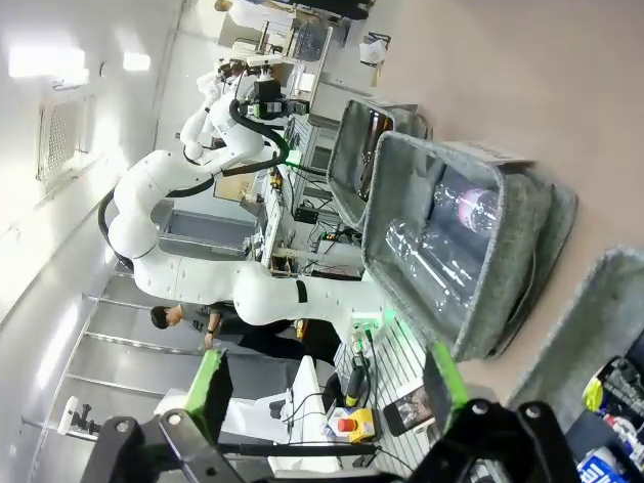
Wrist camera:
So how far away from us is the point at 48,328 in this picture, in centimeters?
255.9 cm
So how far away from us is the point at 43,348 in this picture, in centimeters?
244.5 cm
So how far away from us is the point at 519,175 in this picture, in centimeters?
32.5 cm
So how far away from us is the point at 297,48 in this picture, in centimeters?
218.0 cm
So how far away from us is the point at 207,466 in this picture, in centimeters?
8.9 cm
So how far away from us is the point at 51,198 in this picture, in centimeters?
232.0 cm
